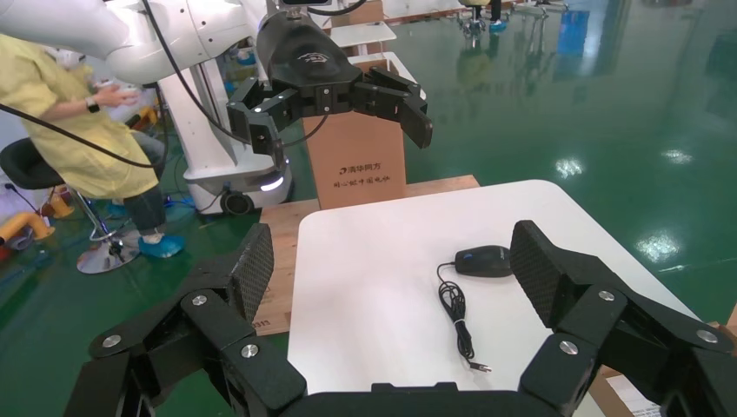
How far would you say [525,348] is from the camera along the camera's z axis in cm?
51.9

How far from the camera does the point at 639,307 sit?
3.80 inches

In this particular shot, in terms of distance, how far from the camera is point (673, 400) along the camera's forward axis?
3.43 inches

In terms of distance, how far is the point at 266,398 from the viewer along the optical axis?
7.1cm

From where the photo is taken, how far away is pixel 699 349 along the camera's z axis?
8.3 centimetres

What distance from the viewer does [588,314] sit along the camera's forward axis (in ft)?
0.298

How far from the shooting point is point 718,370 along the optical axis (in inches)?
3.06

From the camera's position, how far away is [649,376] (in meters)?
0.094
